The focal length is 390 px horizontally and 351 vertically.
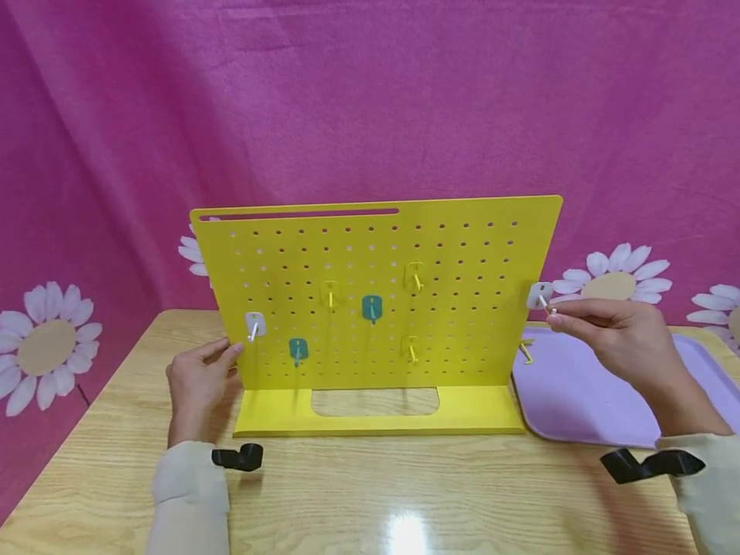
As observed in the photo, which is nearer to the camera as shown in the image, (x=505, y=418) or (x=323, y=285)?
(x=323, y=285)

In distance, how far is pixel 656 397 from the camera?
368 millimetres

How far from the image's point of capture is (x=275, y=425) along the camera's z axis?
1.752 feet

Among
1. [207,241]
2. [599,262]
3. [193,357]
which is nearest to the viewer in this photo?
[207,241]

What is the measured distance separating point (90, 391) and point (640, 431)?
77.1 cm

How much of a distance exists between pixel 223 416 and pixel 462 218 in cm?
44.7

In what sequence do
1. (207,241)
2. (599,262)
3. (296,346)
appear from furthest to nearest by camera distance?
(599,262) > (296,346) > (207,241)

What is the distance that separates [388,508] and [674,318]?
0.587 m

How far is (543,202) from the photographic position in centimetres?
42.1

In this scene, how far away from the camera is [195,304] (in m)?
0.732

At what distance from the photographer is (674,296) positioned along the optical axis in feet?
2.179

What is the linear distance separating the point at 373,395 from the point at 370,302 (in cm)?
18.3

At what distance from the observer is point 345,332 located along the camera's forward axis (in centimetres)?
52.0

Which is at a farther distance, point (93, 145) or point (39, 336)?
point (93, 145)

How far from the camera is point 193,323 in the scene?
69.6cm

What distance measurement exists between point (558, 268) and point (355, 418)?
0.404 m

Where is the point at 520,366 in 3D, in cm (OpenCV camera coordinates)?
(23.3, 15.4, 62.2)

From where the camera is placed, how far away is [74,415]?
0.522 meters

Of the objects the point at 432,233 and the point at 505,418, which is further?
the point at 505,418

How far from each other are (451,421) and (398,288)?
23.0 cm

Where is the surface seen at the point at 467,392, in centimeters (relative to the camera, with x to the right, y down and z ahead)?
(14.4, 19.0, 58.5)

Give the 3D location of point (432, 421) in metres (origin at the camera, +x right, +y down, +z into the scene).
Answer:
(0.086, 0.222, 0.547)

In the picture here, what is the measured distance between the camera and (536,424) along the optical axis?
54.0 cm
